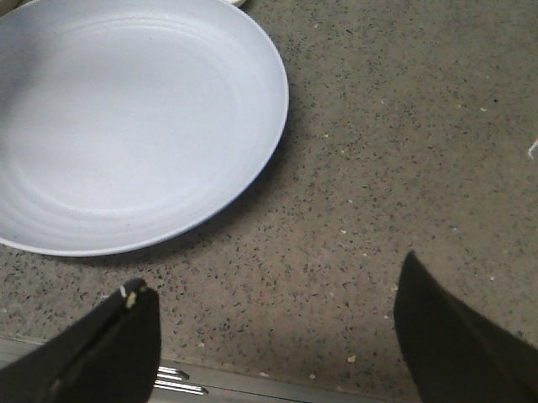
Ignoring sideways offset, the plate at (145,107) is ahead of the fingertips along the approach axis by 8.0 inches.
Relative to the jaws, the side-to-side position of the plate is 3.6 inches to the left.
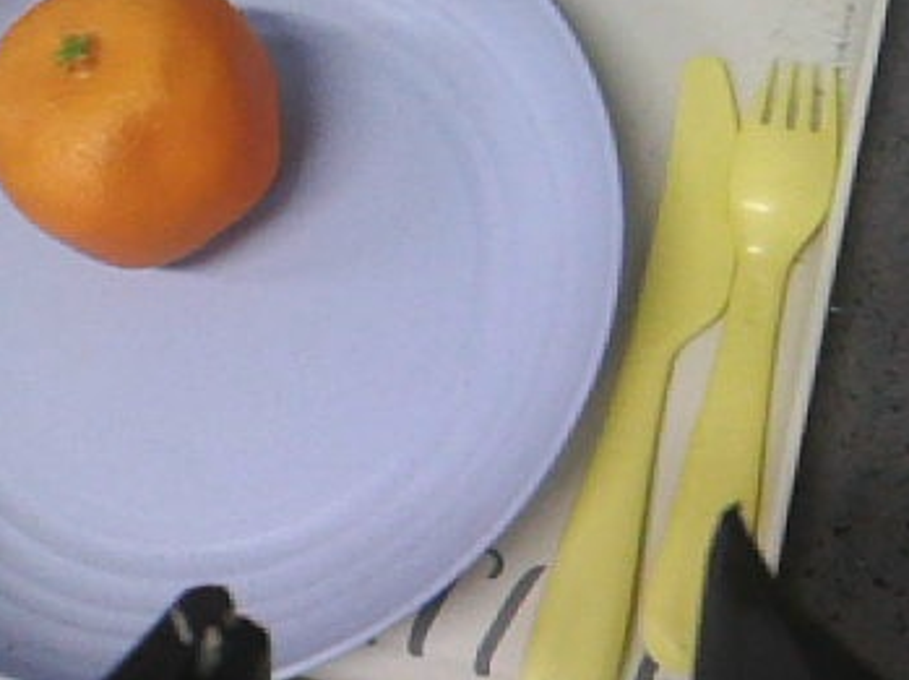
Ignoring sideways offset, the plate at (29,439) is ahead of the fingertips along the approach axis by 8.2 inches.
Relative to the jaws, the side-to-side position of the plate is 4.5 inches to the left.
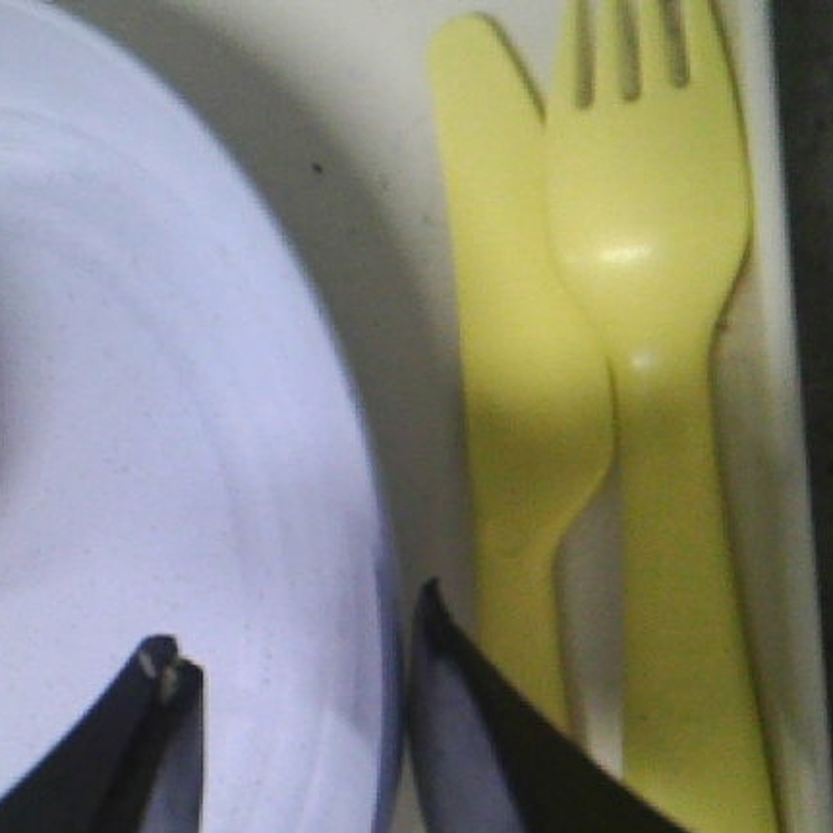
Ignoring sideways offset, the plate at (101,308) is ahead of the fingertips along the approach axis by 2.9 inches.
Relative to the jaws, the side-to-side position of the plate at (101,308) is 1.4 inches to the left.
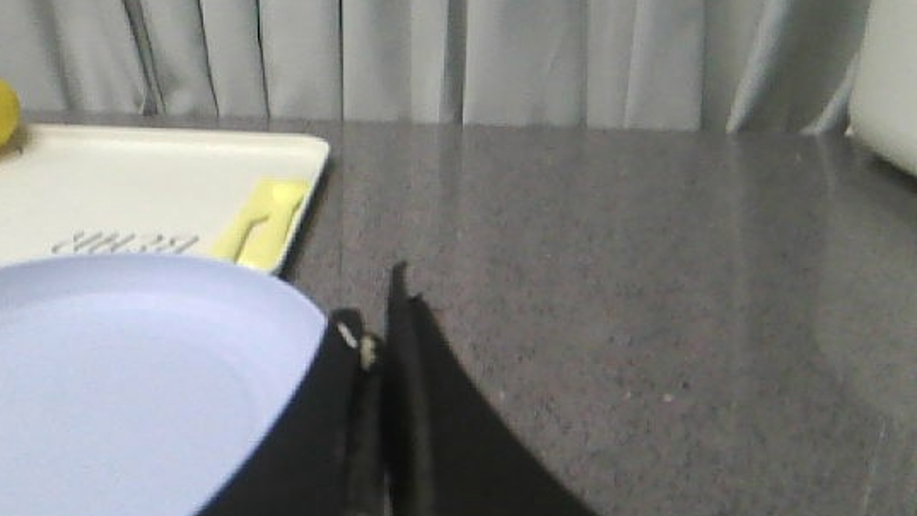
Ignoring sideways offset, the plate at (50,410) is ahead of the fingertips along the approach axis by 7.8 inches.
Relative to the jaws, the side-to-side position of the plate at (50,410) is 5.4 inches to the left.
